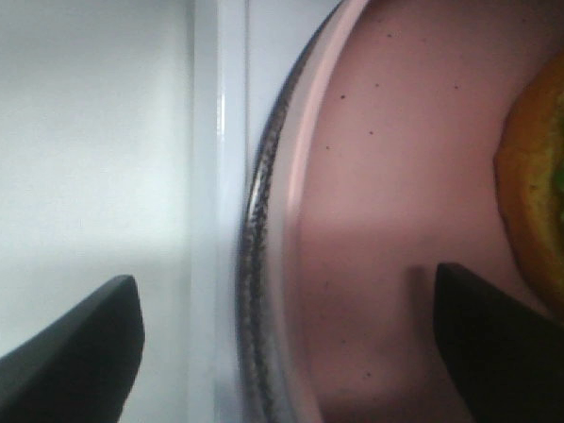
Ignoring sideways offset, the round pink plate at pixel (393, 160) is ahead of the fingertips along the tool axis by 1.2 in.
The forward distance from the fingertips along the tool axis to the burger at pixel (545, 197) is 0.9 in.
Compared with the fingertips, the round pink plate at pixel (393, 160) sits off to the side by 1.3 in to the right.
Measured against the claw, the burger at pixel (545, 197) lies right.
